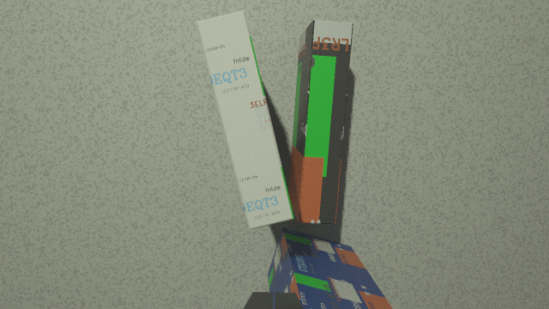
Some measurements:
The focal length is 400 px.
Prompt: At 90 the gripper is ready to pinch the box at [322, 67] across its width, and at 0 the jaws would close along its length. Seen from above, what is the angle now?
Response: About 88 degrees.

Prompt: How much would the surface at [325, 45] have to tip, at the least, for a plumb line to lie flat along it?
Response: About 90 degrees.

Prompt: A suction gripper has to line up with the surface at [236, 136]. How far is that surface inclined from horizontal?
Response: About 0 degrees.

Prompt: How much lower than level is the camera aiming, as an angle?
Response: About 81 degrees.

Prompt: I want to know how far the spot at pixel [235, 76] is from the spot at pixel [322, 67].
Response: About 89 millimeters.

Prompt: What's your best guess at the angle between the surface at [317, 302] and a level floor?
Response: About 90 degrees.

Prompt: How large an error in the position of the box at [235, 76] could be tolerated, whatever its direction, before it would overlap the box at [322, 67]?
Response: About 12 millimeters.

